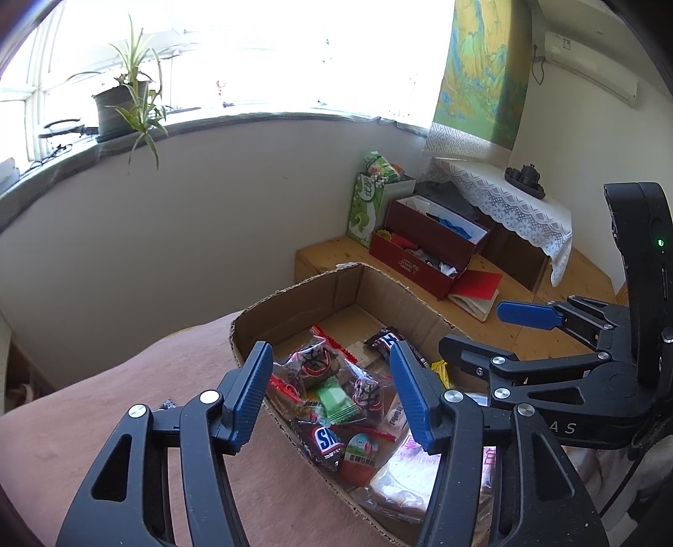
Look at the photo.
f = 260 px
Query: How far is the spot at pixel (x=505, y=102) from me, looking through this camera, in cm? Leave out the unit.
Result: 109.7
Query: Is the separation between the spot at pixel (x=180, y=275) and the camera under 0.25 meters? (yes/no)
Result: No.
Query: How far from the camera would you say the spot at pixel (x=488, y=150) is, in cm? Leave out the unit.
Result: 126.8
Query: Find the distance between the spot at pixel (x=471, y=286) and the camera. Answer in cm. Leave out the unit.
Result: 73.4
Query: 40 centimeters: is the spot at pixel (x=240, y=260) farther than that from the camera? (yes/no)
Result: Yes.
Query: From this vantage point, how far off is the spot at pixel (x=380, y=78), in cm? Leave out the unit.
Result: 141.4
